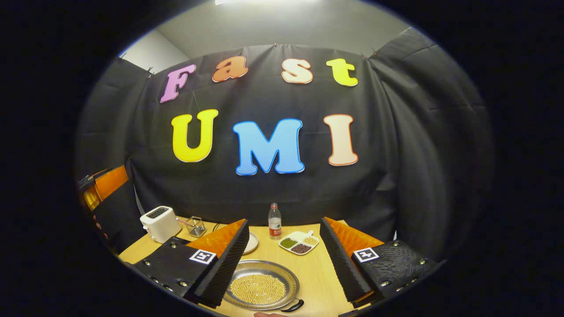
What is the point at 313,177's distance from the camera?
719 mm

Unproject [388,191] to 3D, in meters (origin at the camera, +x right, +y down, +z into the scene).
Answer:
(0.621, 0.195, 0.639)

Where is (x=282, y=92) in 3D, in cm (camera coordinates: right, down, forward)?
(0.0, -42.1, 66.6)

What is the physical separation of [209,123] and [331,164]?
706 millimetres

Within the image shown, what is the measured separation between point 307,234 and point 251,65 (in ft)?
3.66

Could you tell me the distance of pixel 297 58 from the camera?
636mm

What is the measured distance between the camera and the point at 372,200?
0.70 m

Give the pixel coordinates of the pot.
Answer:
(261, 283)

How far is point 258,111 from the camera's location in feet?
2.24

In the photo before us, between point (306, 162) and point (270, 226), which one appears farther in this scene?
point (306, 162)

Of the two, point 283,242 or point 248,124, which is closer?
point 283,242

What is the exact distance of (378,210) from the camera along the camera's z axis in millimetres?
676

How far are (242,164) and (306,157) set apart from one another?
333 mm

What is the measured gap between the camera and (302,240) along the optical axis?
1.895 ft

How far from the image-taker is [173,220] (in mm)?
533

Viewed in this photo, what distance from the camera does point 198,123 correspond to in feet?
2.21

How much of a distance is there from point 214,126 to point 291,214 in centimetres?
70.3
